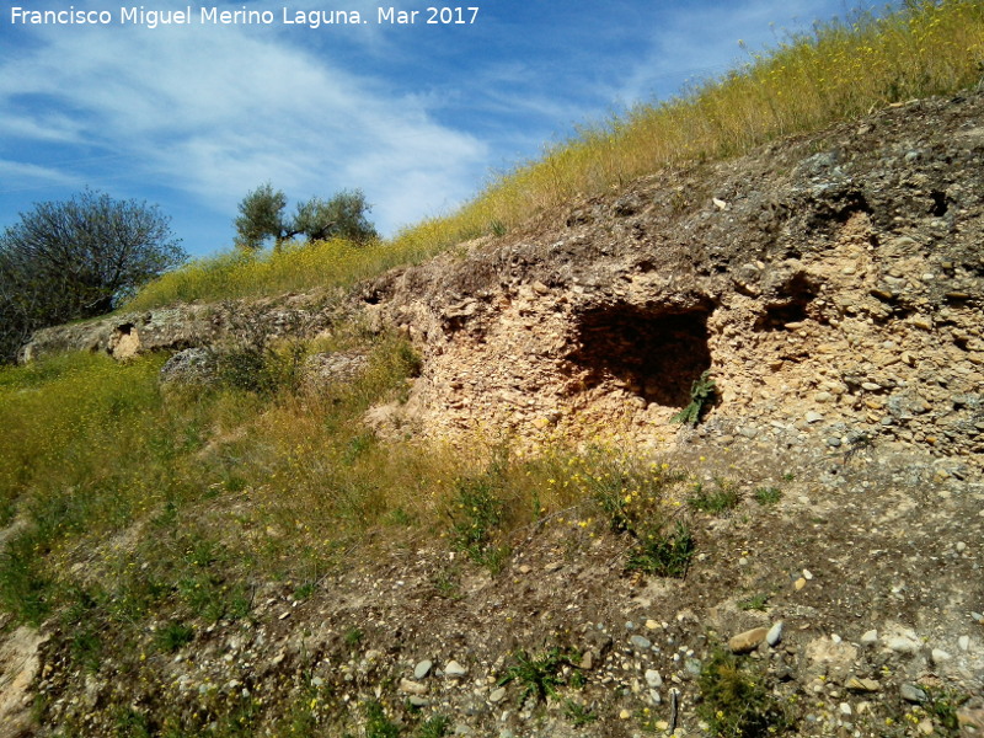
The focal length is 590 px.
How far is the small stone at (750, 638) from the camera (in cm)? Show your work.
Endpoints: (727, 646), (768, 631)
Physical span ≈ 24.0 cm
Apparent span = √((768 − 727)² + (646 − 631)²) = 44 px
Distance from the camera = focal length × physical span / apparent span = 590 × 24.0 / 44 = 321.8 cm
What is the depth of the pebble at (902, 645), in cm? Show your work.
Endpoints: (885, 643), (920, 645)
Physical span ≈ 17.9 cm
Apparent span = √((920 − 885)² + (645 − 643)²) = 35 px
Distance from the camera = focal length × physical span / apparent span = 590 × 17.9 / 35 = 301.7 cm
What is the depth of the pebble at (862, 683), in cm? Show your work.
Endpoints: (844, 683), (881, 687)
Physical span ≈ 18.4 cm
Apparent span = √((881 − 844)² + (687 − 683)²) = 37 px
Distance from the camera = focal length × physical span / apparent span = 590 × 18.4 / 37 = 293.4 cm
